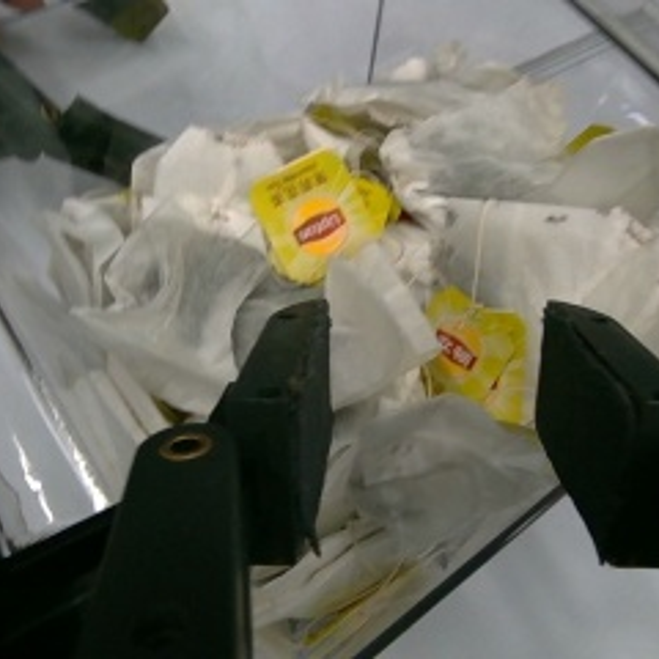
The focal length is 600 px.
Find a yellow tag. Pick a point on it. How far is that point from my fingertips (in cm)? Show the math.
Where the fingertips would meet: pixel (433, 364), depth ≈ 11.2 cm
Yellow tag: pixel (317, 221), depth ≈ 16.2 cm
Forward = object depth - fingertip depth = 16.2 - 11.2 = 5.0 cm
Right of the fingertips ≈ -2.8 cm
Down from the fingertips ≈ -3.6 cm
Straight-line distance = √(forward² + right² + down²) = √(5.0² + (-2.8)² + (-3.6)²) = 6.8 cm
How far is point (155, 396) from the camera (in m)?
0.14
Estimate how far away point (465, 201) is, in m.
0.16
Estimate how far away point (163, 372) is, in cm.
13.3
